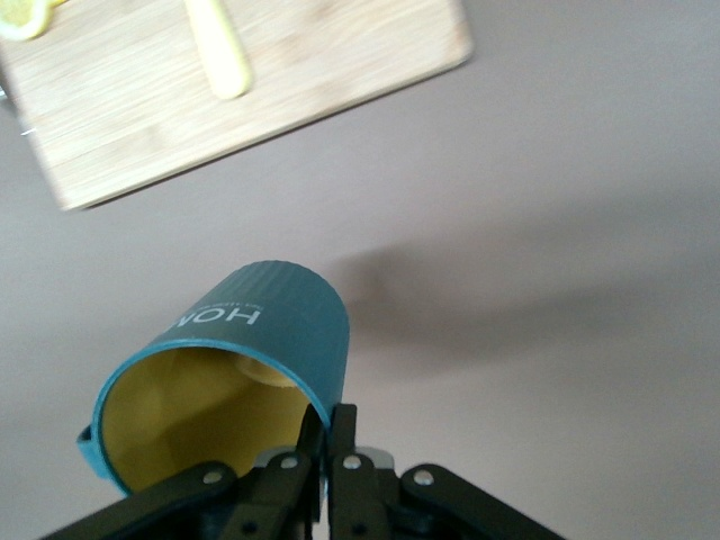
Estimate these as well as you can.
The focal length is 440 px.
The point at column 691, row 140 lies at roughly twenty-nine centimetres from the camera.
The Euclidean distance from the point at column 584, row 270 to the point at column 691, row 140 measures eleven centimetres.
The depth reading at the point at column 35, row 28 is thirty-one centimetres.
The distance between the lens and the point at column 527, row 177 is thirty-one centimetres.
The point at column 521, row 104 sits thirty centimetres from the camera.
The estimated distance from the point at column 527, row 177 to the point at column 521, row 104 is five centimetres.
